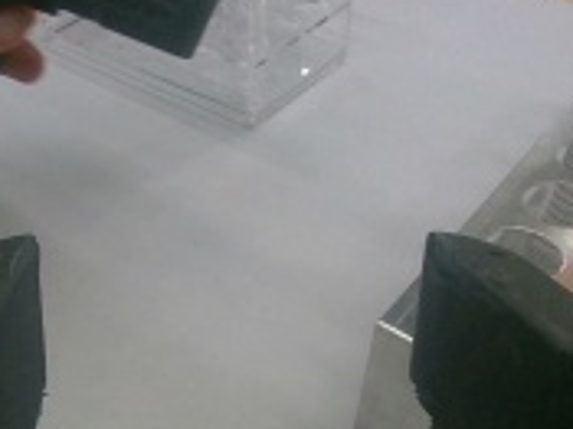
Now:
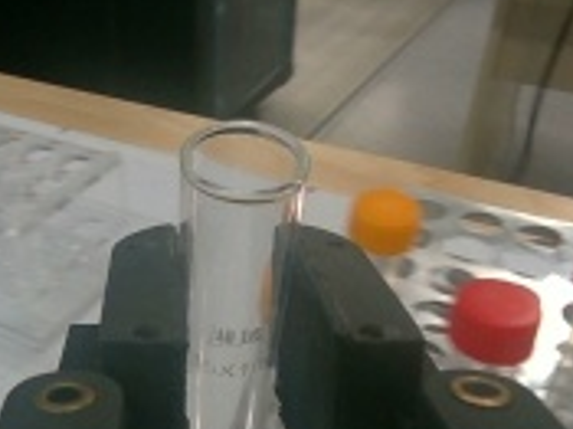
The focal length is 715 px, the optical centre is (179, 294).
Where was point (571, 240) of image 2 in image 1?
out of view
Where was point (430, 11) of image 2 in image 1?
out of view
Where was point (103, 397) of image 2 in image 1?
on the gripper
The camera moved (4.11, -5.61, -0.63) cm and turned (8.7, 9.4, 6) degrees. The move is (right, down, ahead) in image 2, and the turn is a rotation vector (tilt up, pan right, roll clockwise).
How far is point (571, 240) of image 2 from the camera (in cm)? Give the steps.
Match in image 1: out of view, so can't triangulate
Depth ~ 28.8 cm
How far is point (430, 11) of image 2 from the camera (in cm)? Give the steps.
Match in image 1: out of view, so can't triangulate
Depth ~ 291.3 cm
